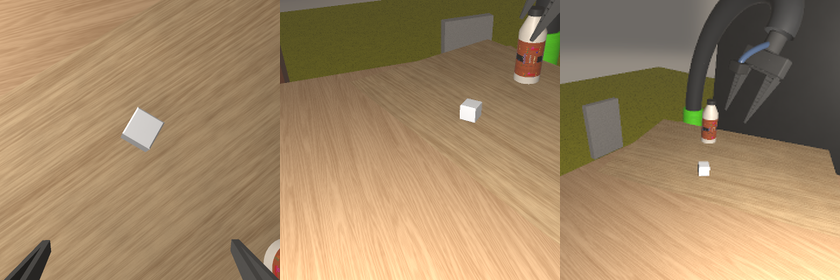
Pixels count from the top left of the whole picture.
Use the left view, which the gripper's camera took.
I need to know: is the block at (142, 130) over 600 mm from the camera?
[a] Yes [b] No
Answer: b
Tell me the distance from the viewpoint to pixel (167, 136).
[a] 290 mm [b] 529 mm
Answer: a
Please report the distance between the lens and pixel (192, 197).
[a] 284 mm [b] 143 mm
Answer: a
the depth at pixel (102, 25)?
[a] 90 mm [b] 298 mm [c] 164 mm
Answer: b
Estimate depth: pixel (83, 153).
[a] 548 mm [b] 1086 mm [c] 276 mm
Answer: c
